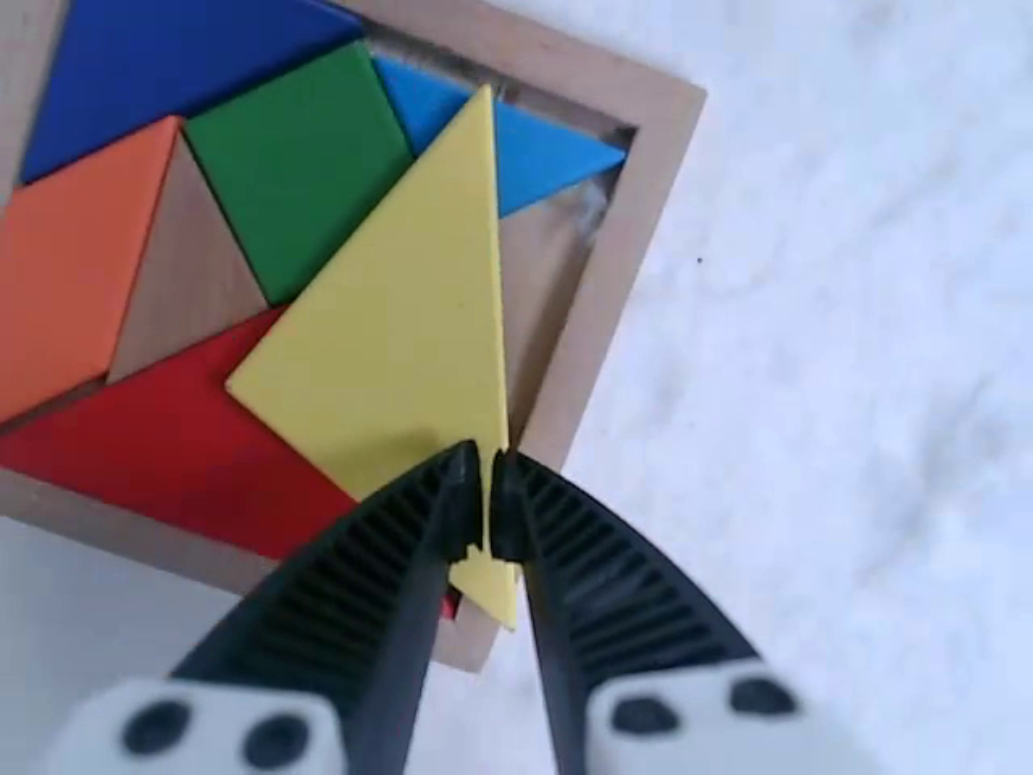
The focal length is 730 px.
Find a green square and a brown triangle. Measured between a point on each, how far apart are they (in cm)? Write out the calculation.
Green square: at (302, 152), depth ≈ 14.7 cm
Brown triangle: at (196, 289), depth ≈ 15.1 cm
Gap in the image plane ≈ 3.5 cm
Depth gap = 15.1 - 14.7 = 0.4 cm
Distance = √(gap in the image plane² + depth gap²) = √(3.5² + 0.4²) = 3.5 cm
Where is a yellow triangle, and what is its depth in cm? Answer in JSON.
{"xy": [378, 372], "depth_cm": 14.8}
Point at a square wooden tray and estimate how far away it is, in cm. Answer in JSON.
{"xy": [575, 246], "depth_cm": 14.9}
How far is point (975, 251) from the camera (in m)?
0.150
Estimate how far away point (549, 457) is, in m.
0.152
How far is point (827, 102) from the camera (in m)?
0.152
